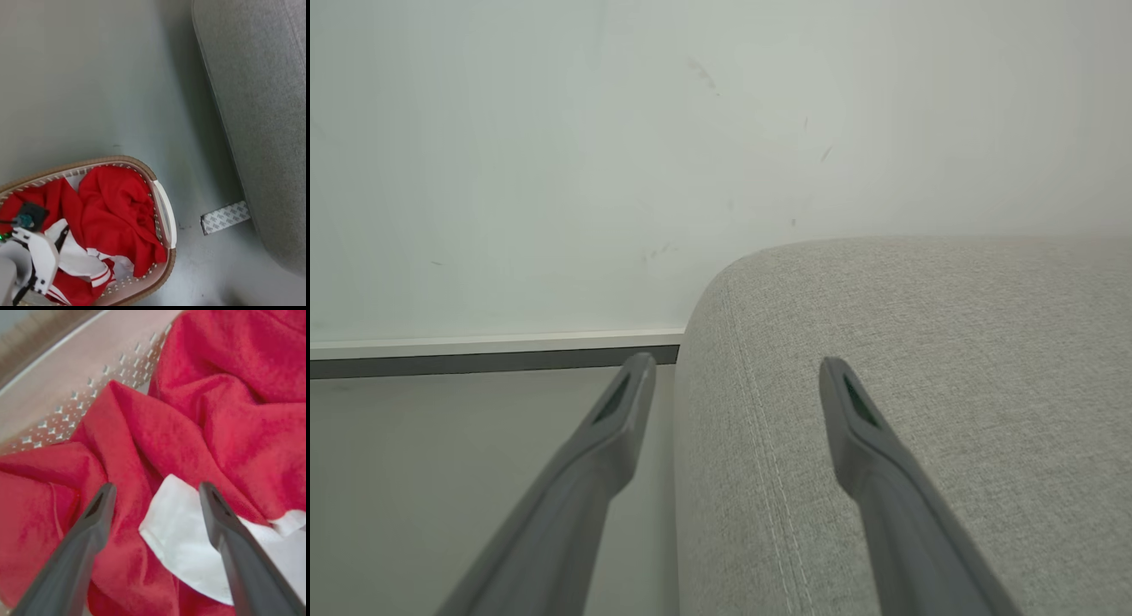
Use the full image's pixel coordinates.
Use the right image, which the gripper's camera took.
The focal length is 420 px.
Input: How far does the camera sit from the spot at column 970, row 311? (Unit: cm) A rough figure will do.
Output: ~23 centimetres
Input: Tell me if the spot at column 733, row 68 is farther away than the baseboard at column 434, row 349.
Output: no
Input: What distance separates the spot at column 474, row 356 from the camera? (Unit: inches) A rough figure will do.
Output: ~26 inches
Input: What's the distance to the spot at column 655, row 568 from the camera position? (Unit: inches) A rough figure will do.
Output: ~17 inches
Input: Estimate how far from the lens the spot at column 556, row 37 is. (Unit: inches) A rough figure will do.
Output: ~18 inches
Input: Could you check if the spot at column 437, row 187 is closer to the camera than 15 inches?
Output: no
